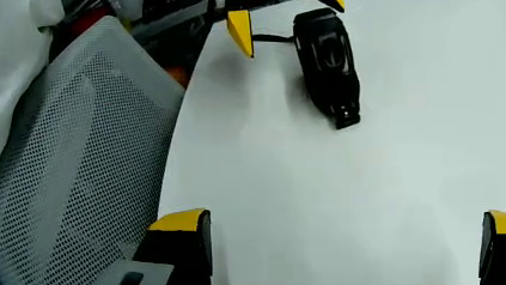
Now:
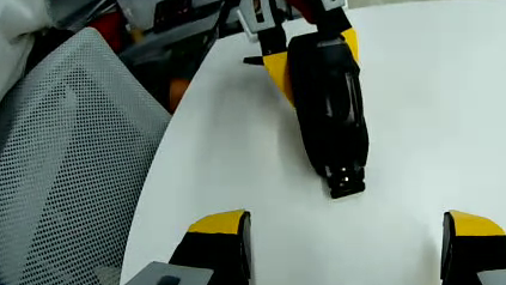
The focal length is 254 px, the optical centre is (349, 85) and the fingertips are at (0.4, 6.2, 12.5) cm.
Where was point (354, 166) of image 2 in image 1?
[351, 104]
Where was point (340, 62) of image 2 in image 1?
[336, 29]
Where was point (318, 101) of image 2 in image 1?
[322, 56]
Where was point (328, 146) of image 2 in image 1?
[332, 92]
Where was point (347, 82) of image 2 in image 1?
[342, 42]
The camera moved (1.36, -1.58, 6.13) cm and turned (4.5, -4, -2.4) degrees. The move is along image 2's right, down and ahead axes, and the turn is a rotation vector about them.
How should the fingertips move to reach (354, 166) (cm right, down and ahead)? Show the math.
Match in image 1: (351, 104)
Lens distortion: too large to triangulate
Depth ≈ 17.0 cm
Right of the camera ≈ 0.4 cm
Down from the camera ≈ 5.6 cm
Offset = (right, down, depth) − fingertips = (0.4, 5.6, 17.0) − (0.4, 6.2, 12.5) = (0.0, -0.6, 4.5) cm
Would closing now pinch that exact spot? no
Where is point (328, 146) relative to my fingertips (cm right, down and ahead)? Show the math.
Match in image 1: (332, 92)
Lens distortion: too large to triangulate
Depth ≈ 16.7 cm
Right of the camera = (x − centre x) × depth ÷ focal length = (328 − 349) × 16.7 ÷ 254 = -1.4 cm
Down from the camera = (y − centre y) × depth ÷ focal length = (146 − 85) × 16.7 ÷ 254 = 4.0 cm
Offset = (right, down, depth) − fingertips = (-1.4, 4.0, 16.7) − (0.4, 6.2, 12.5) = (-1.8, -2.2, 4.2) cm
Would closing now pinch that exact spot? no
